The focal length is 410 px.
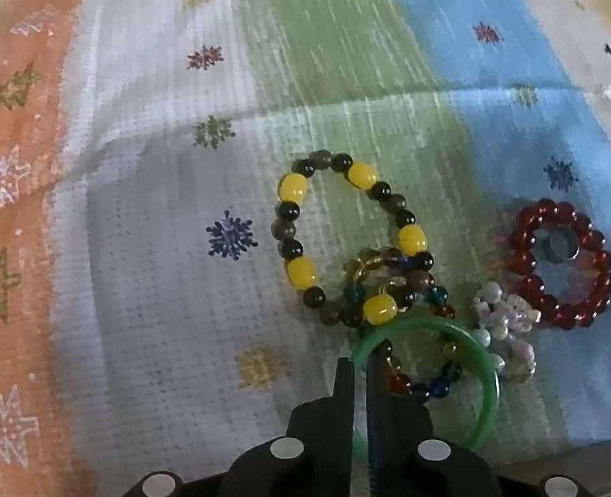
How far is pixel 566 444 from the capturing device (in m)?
0.159

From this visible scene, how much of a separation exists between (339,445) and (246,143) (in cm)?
15.8

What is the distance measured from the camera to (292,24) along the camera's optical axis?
0.753ft

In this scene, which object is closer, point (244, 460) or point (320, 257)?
point (244, 460)

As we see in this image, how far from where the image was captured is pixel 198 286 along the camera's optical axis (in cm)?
17.5

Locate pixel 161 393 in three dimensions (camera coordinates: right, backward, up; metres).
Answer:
(-0.062, -0.157, -0.059)

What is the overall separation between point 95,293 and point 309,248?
10.1 cm

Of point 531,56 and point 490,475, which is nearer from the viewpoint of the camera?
point 490,475

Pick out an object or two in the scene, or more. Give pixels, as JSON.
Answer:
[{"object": "green bangle", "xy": [480, 361]}]

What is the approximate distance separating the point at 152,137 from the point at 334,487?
186 mm

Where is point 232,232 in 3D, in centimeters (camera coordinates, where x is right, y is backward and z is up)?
(-3.3, -18.4, 0.7)

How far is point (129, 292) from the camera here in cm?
17.1

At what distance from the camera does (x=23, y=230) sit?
0.177 meters

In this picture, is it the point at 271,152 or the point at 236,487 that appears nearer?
the point at 236,487

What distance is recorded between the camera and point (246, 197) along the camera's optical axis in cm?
19.0

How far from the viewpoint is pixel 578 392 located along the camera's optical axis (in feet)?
0.550

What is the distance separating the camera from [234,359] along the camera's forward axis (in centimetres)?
16.5

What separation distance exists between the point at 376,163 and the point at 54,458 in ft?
0.693
